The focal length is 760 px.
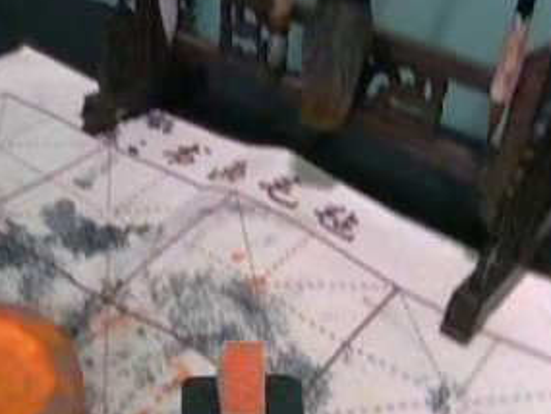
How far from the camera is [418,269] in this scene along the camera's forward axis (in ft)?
1.27

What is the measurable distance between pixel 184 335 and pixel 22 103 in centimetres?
24.2

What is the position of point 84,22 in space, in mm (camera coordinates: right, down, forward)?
(-156, -151, 603)

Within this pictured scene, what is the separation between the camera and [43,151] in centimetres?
45.0

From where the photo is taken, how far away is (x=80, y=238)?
38.8 centimetres

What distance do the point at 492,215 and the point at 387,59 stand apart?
0.290 feet

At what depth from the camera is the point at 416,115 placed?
377mm

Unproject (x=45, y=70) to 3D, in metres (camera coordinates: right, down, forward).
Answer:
(-0.166, -0.098, 0.530)

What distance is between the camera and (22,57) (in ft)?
1.78

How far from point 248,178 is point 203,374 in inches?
5.49

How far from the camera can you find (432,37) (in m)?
0.49

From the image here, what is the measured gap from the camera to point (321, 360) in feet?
1.09

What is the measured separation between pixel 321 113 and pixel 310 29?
43mm

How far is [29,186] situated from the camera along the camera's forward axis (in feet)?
1.38

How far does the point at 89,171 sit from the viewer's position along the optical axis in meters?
0.44

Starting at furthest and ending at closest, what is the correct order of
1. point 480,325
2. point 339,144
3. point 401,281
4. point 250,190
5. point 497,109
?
point 339,144 > point 250,190 > point 401,281 > point 480,325 > point 497,109

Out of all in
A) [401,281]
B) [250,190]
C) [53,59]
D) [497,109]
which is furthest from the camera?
[53,59]

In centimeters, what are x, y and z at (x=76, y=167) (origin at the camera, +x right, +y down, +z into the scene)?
(-11.7, -2.4, 43.9)

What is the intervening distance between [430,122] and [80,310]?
0.614 feet

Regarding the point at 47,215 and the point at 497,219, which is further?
the point at 47,215

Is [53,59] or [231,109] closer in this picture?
[231,109]

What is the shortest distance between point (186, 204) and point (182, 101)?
11.6cm
